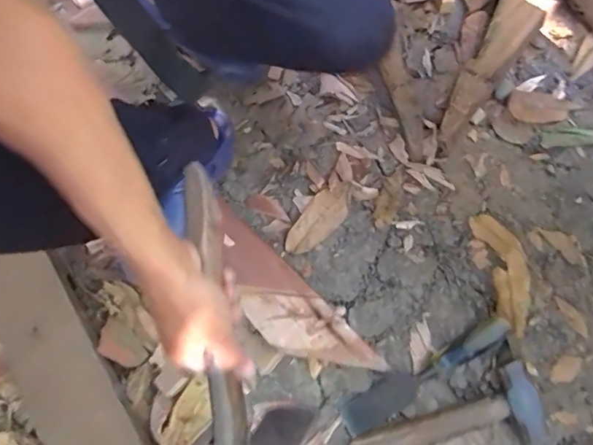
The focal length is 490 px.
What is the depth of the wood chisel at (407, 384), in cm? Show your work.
Edge pixels: (345, 426), (506, 320)
Real size ~ 24.4 cm
Apparent size = sqrt((506 - 345)**2 + (426 - 320)**2) = 193 px
Distance from the camera = focal length * real size / apparent size = 490 * 24.4 / 193 = 61.9 cm
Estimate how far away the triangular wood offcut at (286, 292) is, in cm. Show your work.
Edge pixels: (219, 206), (388, 368)
Real size ~ 31.7 cm
Apparent size = sqrt((388 - 219)**2 + (368 - 206)**2) = 234 px
Distance from the camera = focal length * real size / apparent size = 490 * 31.7 / 234 = 66.4 cm
